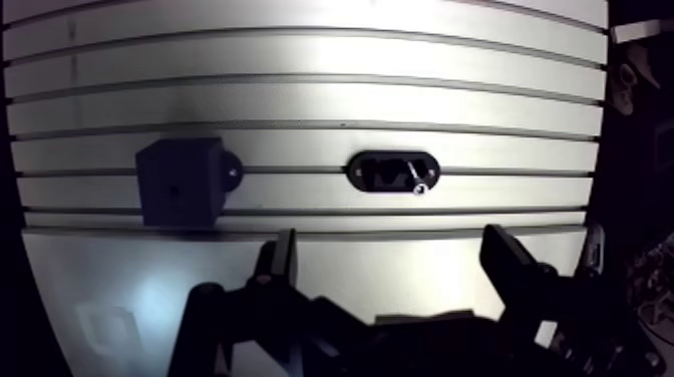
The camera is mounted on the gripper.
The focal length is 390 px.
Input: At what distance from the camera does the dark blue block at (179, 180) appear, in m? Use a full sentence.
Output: Relative to the camera, the dark blue block at (179, 180) sits at a depth of 0.344 meters.
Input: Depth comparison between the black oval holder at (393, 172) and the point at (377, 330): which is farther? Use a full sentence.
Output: Of the black oval holder at (393, 172) and the point at (377, 330), the one with the larger depth is the black oval holder at (393, 172).
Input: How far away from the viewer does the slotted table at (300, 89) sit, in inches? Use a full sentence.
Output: The slotted table at (300, 89) has a depth from the camera of 15.4 inches.
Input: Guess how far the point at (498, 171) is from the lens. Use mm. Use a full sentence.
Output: The point at (498, 171) has a depth from the camera of 437 millimeters.
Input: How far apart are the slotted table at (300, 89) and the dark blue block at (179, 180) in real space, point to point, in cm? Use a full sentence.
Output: The slotted table at (300, 89) and the dark blue block at (179, 180) sit about 15.5 centimeters from each other.
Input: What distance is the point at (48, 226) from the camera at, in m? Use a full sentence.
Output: The depth of the point at (48, 226) is 0.424 meters.
